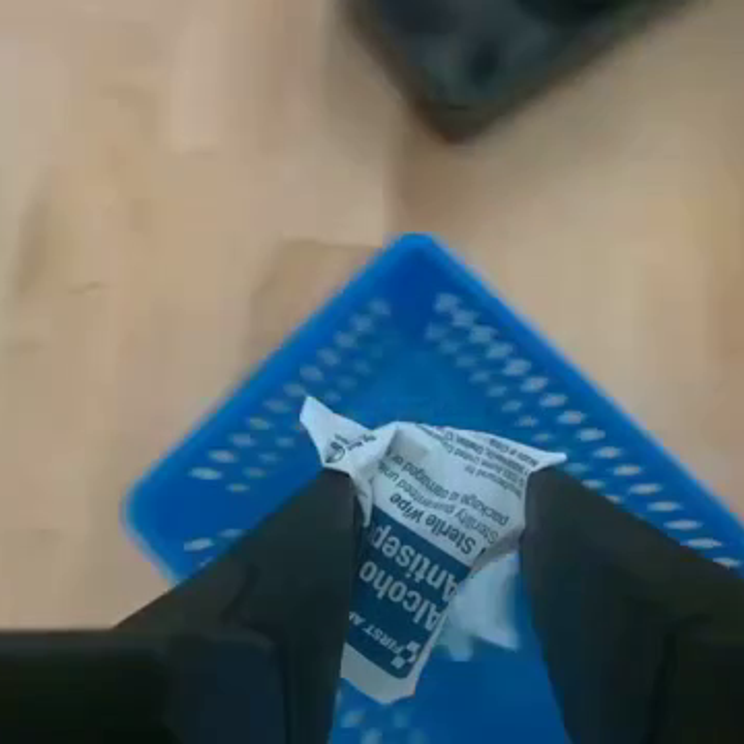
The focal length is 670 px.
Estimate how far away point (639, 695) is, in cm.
6.8
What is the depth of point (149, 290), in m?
0.252
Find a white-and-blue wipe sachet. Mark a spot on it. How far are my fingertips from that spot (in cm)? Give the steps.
Where the fingertips would meet: at (444, 491), depth ~ 10.9 cm
White-and-blue wipe sachet: at (420, 525), depth ~ 10.3 cm
Forward = object depth - fingertip depth = 10.3 - 10.9 = -0.6 cm
Right of the fingertips ~ -0.4 cm
Down from the fingertips ~ 0.4 cm
Distance = sqrt(forward**2 + right**2 + down**2) = sqrt((-0.6)**2 + (-0.4)**2 + 0.4**2) = 0.8 cm
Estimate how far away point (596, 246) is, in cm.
24.4
